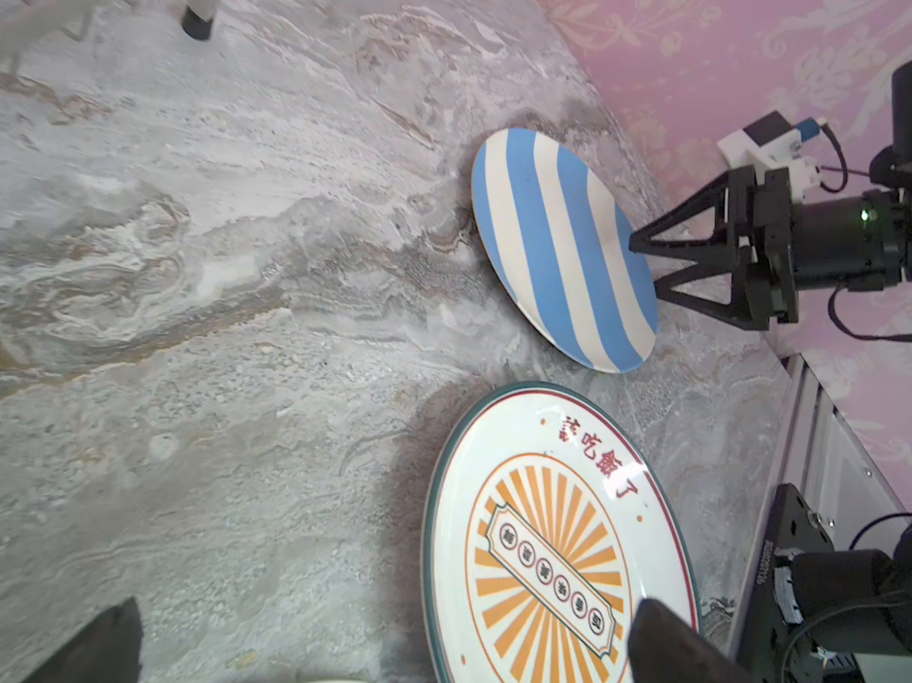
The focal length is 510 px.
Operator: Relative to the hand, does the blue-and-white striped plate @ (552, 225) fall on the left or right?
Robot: Right
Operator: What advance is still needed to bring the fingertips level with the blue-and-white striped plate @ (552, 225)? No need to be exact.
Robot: 14 in
